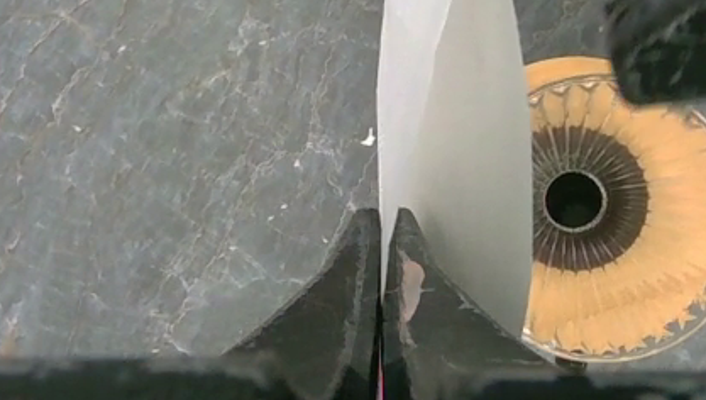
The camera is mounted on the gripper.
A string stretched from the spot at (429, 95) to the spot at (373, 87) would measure 30.2 cm.
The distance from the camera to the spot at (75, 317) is 47.8 cm.
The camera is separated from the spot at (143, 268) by 46.6 cm.
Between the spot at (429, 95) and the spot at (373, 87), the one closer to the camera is the spot at (429, 95).
